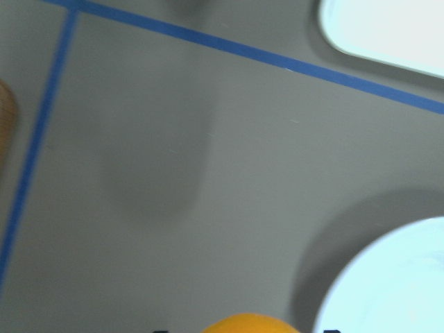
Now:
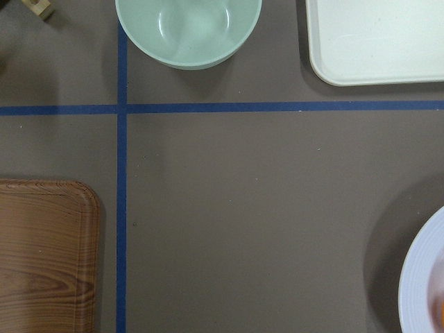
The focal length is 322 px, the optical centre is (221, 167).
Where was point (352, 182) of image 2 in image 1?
[321, 170]
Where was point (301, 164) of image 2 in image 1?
[271, 132]
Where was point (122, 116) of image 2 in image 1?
[72, 13]
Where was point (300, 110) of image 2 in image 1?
[288, 69]
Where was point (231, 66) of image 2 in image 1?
out of view
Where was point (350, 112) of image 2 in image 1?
[346, 88]
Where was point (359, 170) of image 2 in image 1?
[334, 158]
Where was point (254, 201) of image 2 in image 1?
[204, 160]
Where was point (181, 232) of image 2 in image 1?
[109, 173]
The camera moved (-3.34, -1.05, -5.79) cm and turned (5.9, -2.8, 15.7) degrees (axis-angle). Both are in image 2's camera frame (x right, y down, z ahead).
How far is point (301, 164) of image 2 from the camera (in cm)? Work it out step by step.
Match in image 1: (271, 132)
Lens distortion: small
Corrected for the turn = (271, 132) rotated by (-5.9, 2.8, -15.7) degrees = (280, 150)
Shift in x = 280 - 301 = -21 px
Pixels from centre = 280 - 221 = 59 px
Depth = (focal length * move right - pixels from centre * move ahead) / shift = (322 * (-3.34) - 59 * (-5.79)) / (-21) = (-1075.48 - (-341.61)) / (-21) = -733.87 / (-21) = 34.9 cm
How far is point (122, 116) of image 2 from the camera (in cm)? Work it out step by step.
Match in image 1: (72, 13)
Lens distortion: small
Corrected for the turn = (72, 13) rotated by (-5.9, 2.8, -15.7) degrees = (66, 95)
Shift in x = 66 - 122 = -56 px
Pixels from centre = 66 - 221 = -155 px
Depth = (focal length * move right - pixels from centre * move ahead) / shift = (322 * (-3.34) - (-155) * (-5.79)) / (-56) = (-1075.48 - 897.45) / (-56) = -1972.93 / (-56) = 35.2 cm
